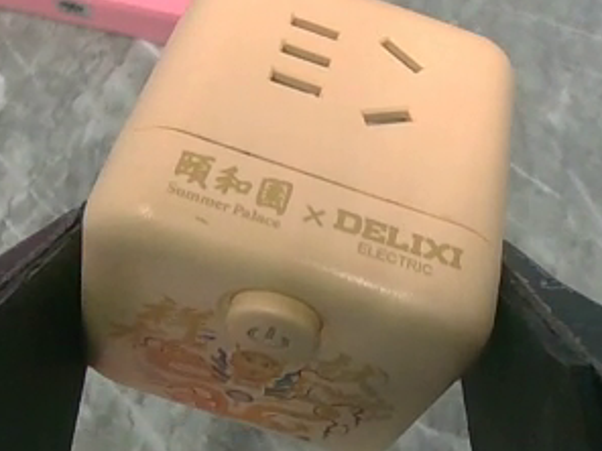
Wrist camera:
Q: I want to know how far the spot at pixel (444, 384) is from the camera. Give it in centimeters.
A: 11.8 centimeters
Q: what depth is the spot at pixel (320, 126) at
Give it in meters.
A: 0.110 meters
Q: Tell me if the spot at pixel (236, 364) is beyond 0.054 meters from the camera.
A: yes
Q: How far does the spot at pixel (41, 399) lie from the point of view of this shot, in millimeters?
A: 115 millimeters
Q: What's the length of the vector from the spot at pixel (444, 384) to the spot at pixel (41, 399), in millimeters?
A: 57 millimeters
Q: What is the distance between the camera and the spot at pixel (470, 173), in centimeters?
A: 11.2 centimeters
